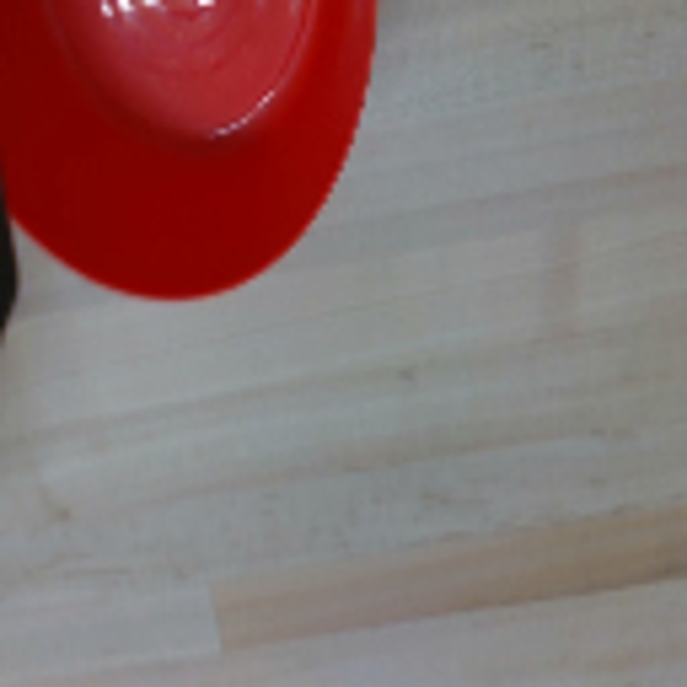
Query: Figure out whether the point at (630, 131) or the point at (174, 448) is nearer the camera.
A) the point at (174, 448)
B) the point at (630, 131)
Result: B
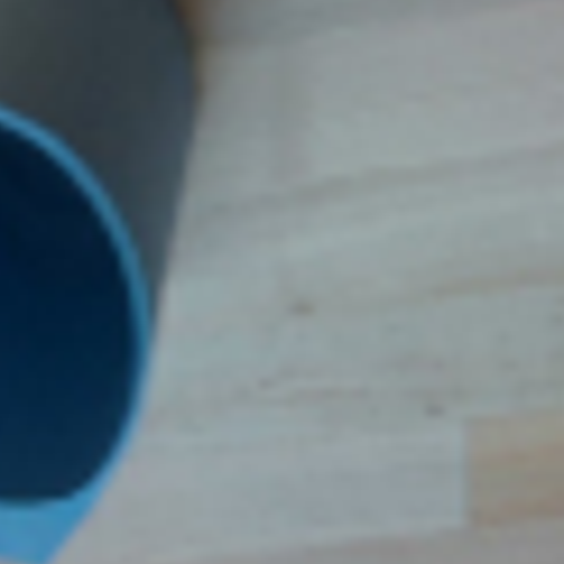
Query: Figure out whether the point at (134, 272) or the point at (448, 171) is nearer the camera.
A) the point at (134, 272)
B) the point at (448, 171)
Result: A
